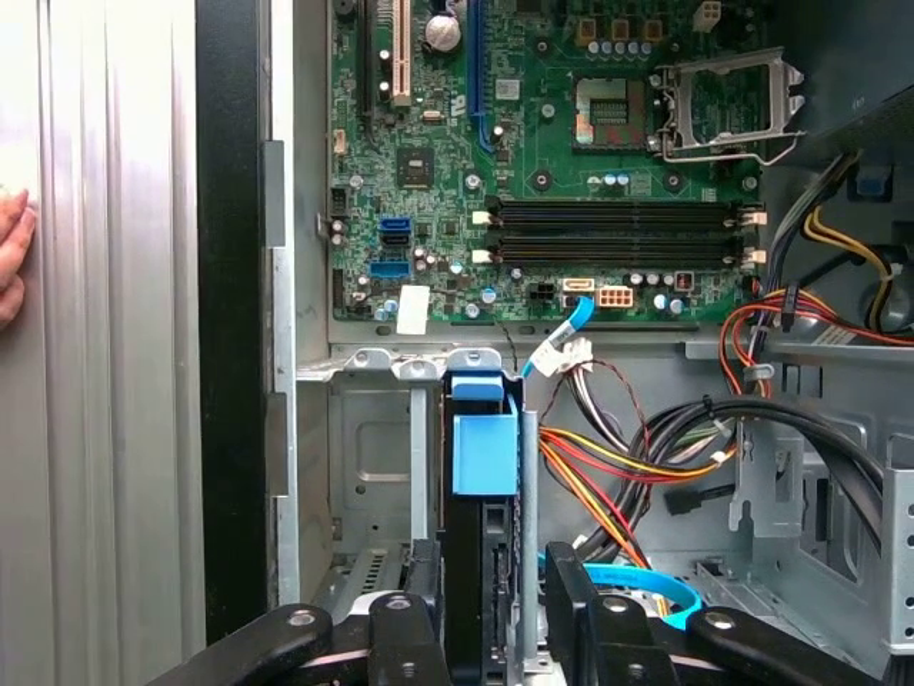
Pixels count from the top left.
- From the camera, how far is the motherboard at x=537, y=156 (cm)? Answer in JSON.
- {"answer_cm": 31.7}
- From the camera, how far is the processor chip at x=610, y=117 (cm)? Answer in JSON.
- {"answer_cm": 31.5}
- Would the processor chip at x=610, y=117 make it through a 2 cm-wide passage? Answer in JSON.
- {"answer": false}
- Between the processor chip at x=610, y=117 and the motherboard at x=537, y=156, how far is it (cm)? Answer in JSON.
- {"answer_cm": 4.6}
